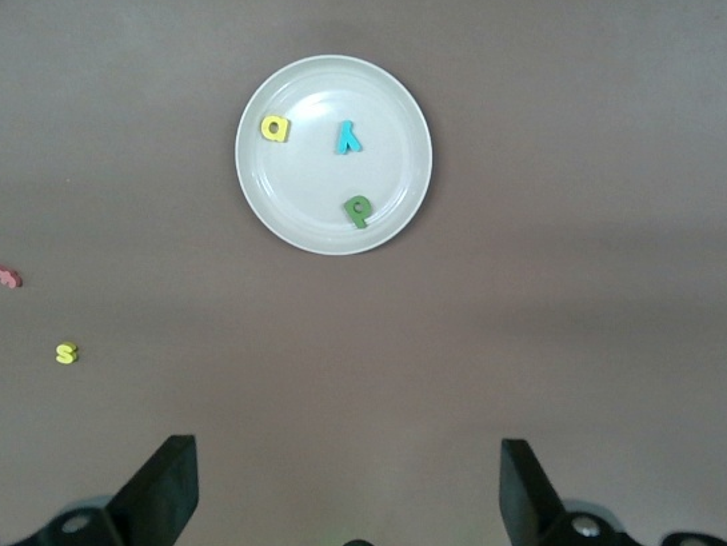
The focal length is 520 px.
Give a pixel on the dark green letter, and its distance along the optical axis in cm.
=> x=356, y=211, 55 cm
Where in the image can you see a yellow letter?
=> x=274, y=128
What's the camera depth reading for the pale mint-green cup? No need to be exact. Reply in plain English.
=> I don't see any pale mint-green cup in this image.
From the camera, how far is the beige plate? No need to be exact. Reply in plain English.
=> Judging by eye, the beige plate is 51 cm from the camera.
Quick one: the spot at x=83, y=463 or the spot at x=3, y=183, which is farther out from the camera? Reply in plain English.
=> Comparing the spot at x=83, y=463 and the spot at x=3, y=183, the more distant object is the spot at x=83, y=463.
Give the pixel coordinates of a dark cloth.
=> There isn't a dark cloth in this view.
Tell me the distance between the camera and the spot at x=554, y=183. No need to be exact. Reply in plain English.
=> In this image, the depth of the spot at x=554, y=183 is roughly 53 cm.
